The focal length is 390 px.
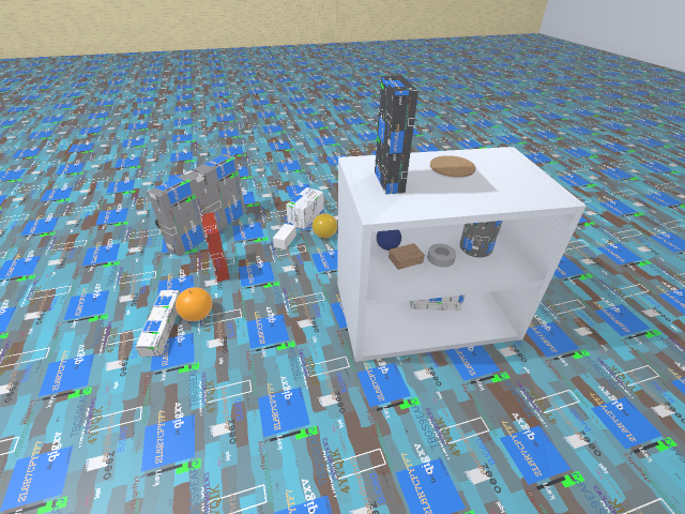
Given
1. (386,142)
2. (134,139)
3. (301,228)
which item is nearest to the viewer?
(386,142)

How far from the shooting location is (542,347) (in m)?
0.91

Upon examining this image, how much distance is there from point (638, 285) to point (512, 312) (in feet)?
1.47

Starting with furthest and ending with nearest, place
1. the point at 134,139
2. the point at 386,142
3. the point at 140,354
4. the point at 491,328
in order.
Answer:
the point at 134,139 → the point at 491,328 → the point at 140,354 → the point at 386,142

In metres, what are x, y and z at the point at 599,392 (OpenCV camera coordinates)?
(0.547, 0.288, 0.822)

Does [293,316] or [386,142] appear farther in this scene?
[293,316]

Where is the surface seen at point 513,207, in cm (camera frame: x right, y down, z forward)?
(30.3, -8.8, 68.7)

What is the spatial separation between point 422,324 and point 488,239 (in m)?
0.26

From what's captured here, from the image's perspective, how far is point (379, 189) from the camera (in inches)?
28.82

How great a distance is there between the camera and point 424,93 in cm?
244.0

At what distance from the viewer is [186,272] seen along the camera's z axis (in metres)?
1.10

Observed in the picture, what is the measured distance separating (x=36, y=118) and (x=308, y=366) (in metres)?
2.15

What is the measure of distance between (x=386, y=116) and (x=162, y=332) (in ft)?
2.23

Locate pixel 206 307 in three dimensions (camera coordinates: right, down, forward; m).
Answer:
(-0.329, 0.123, 0.933)

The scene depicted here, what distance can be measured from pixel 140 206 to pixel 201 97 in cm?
123.1

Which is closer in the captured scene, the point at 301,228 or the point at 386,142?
the point at 386,142

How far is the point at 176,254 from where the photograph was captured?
1.16 meters

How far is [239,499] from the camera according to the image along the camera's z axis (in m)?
0.66

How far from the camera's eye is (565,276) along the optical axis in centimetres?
110.7

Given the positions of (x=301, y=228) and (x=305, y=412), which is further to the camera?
(x=301, y=228)

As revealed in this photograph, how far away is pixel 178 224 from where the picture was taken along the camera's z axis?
3.645ft

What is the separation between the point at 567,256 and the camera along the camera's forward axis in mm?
1180

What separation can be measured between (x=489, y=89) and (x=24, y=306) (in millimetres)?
2650
